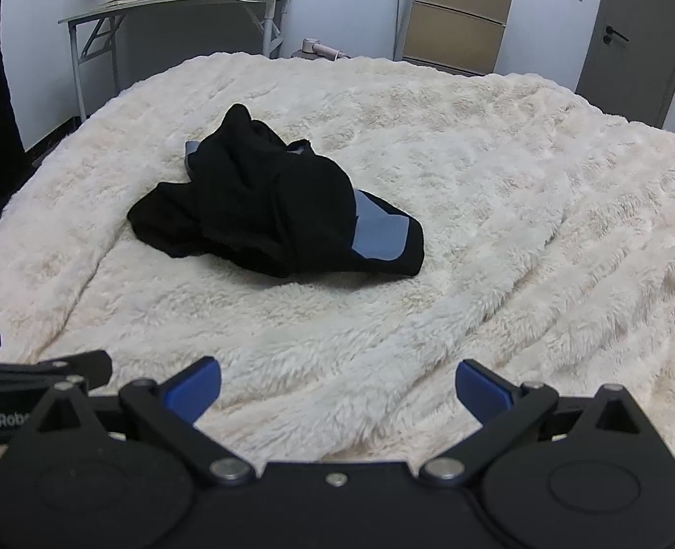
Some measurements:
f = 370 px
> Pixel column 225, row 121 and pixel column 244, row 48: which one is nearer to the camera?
pixel column 225, row 121
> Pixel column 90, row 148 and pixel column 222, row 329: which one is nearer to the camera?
pixel column 222, row 329
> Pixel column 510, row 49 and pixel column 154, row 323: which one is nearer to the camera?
pixel column 154, row 323
